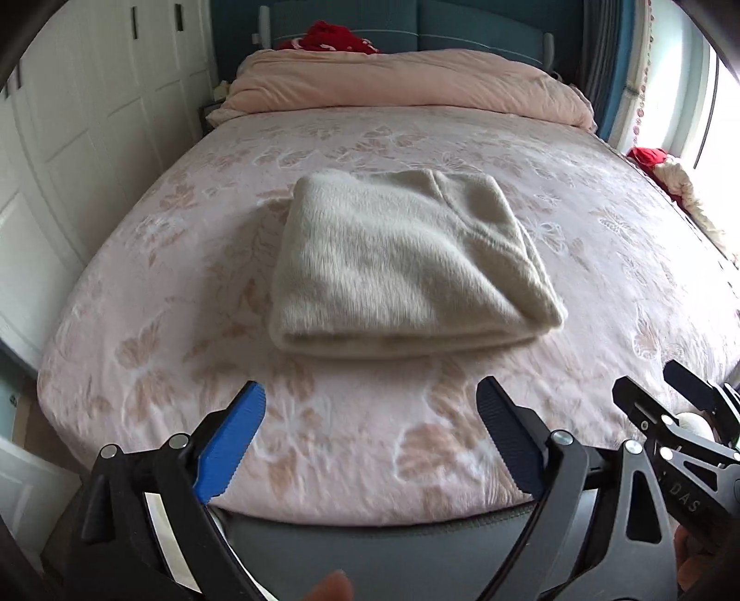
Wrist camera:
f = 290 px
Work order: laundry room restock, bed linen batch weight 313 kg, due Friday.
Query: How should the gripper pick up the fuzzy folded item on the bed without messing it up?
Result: Gently, supporting it from underneath
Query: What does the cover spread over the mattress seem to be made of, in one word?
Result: Fabric
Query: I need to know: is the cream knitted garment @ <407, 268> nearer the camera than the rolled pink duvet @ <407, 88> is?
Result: yes
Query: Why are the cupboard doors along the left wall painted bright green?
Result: The cupboard doors on the left are white, not bright green.
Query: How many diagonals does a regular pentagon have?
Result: Five diagonals
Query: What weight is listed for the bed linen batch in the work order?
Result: The bed linen batch is listed at 313 kg.
